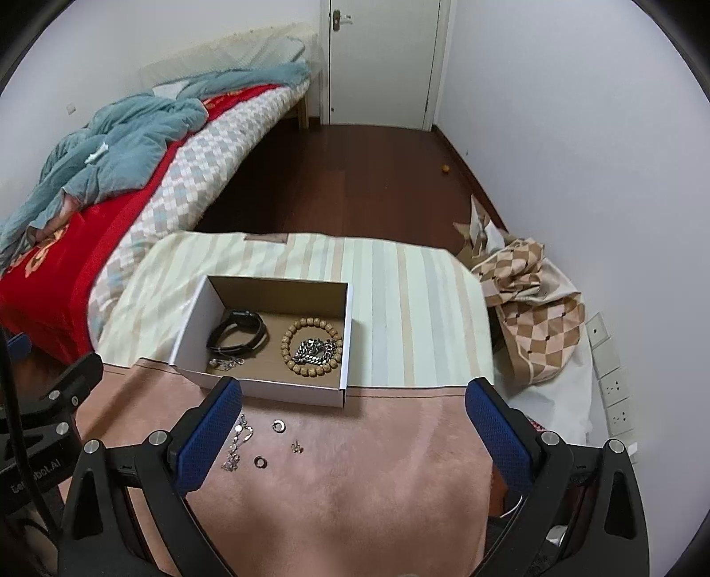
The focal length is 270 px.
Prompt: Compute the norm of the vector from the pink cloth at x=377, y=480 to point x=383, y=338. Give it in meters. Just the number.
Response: 0.169

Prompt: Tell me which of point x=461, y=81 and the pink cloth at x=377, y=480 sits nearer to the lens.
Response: pink cloth at x=377, y=480

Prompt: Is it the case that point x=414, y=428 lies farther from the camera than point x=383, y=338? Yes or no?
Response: No

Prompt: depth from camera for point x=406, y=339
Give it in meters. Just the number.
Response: 0.334

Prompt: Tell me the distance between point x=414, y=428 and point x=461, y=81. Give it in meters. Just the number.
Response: 1.961

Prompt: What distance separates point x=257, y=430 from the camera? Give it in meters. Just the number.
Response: 0.261

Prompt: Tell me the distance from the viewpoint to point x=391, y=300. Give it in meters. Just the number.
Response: 0.366

